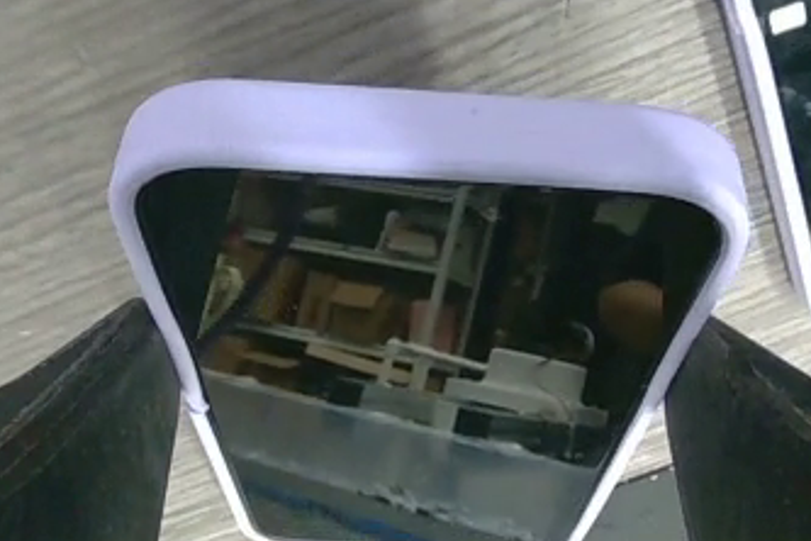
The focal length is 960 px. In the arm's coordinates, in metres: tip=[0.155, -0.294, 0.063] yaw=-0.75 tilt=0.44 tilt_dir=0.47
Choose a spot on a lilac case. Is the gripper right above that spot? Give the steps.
Lilac case: at (432, 313)
Spot straight below the gripper: (424, 324)
Error right in the picture: about -0.001 m
Error up in the picture: about 0.013 m
Picture right, in the arm's axes = (cos(yaw), sin(yaw)) = (cos(-0.75), sin(-0.75)) = (0.732, -0.682)
Picture up, in the arm's axes = (-sin(yaw), cos(yaw)) = (0.682, 0.732)
Move = error right * picture right + error up * picture up = -0.001 * (0.732, -0.682) + 0.013 * (0.682, 0.732) = (0.008, 0.010) m
New position = tip + move = (0.155, -0.294) + (0.008, 0.010) = (0.163, -0.284) m
Distance to move = sqrt(0.008^2 + 0.010^2) = 0.013 m
Lined up (within 0.02 m)? 0.013 < 0.02, so yes
